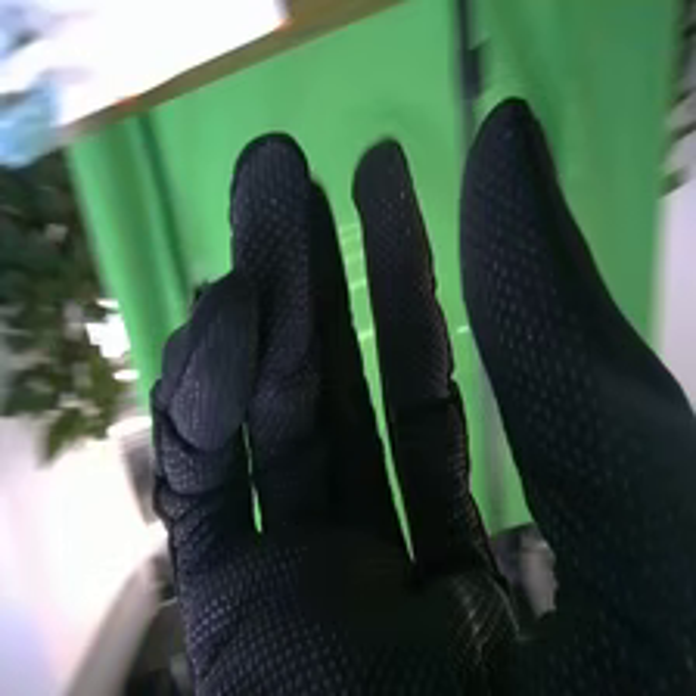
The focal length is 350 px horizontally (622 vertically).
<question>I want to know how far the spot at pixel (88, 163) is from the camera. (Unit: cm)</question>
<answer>About 114.2 cm</answer>
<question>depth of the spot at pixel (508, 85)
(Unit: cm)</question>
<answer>About 112.3 cm</answer>
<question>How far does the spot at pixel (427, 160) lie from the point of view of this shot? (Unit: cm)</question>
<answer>About 119.3 cm</answer>
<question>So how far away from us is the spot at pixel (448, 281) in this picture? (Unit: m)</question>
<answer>About 1.260 m</answer>
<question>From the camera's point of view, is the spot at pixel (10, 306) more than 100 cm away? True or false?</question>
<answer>True</answer>
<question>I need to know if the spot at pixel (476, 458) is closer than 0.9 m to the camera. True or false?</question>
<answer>False</answer>
